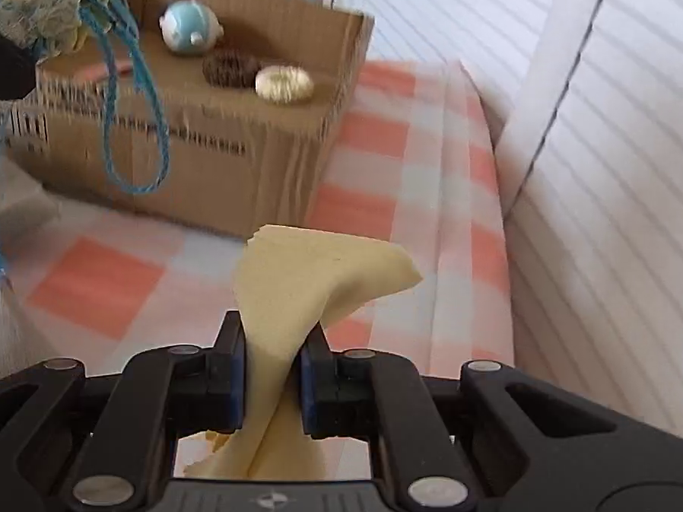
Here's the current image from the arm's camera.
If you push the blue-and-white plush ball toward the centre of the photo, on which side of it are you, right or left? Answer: Left
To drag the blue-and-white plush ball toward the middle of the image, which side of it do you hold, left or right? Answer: Right
